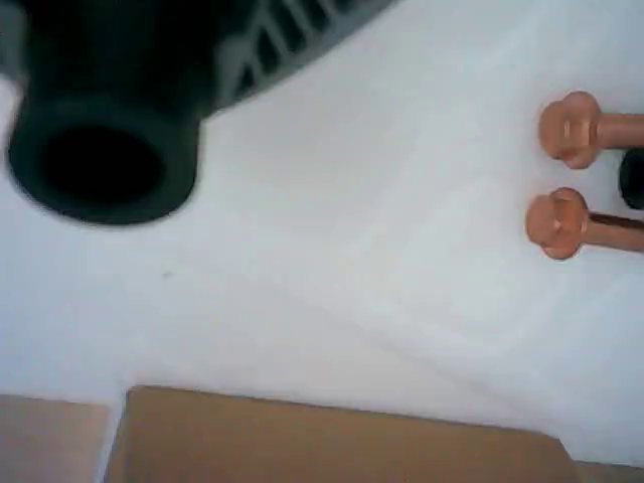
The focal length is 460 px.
Q: Who's farther from the camera here, the surface at (634, 440) or the surface at (473, 127)? Answer in a sentence.
A: The surface at (634, 440) is deeper.
Q: Please tell me the depth of the surface at (519, 62) as seen from the camera. Answer in a sentence.
A: Its depth is about 5.9 inches.
Q: distance from camera to the surface at (508, 63)? Answer in a sentence.
A: The depth is 5.9 inches.
Q: Say how far the surface at (634, 440) is from the surface at (508, 63). Answer in a sentence.
A: It's about 6.6 inches.
Q: If I drew a straight line from the surface at (519, 62) to the surface at (473, 127), how long would it be? Tell me briefly.
A: Just about 1.0 inches.
